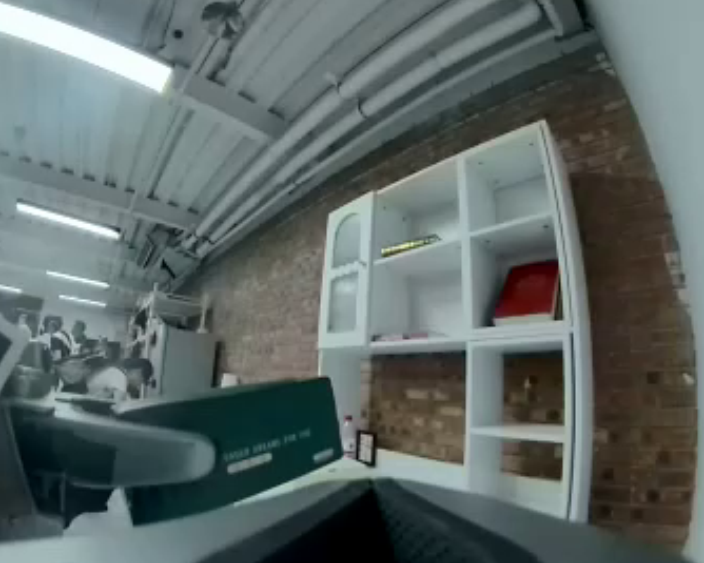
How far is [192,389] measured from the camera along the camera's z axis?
2.861m

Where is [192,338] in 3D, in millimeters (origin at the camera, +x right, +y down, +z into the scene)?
(-1614, 547, 3004)

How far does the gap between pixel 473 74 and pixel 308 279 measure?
154.5 cm

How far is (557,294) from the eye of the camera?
807 millimetres

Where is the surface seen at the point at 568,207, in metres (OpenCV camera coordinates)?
(0.625, -0.230, 0.818)

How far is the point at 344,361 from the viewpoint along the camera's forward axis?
55.82 inches

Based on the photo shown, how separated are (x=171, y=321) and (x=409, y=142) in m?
3.603

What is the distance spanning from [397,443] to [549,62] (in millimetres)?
1912

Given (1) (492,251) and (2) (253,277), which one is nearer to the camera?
(1) (492,251)

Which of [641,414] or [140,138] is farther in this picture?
[140,138]

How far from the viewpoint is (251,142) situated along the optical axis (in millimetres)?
2546

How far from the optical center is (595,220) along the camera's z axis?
0.936 m

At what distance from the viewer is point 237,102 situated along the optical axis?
2070mm

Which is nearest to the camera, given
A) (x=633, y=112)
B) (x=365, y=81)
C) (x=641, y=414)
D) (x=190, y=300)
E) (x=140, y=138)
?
(x=641, y=414)

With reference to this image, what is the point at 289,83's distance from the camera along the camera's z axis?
6.496 ft

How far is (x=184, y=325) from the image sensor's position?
3870mm

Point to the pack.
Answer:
[241, 443]

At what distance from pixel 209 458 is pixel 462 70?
5.778 ft
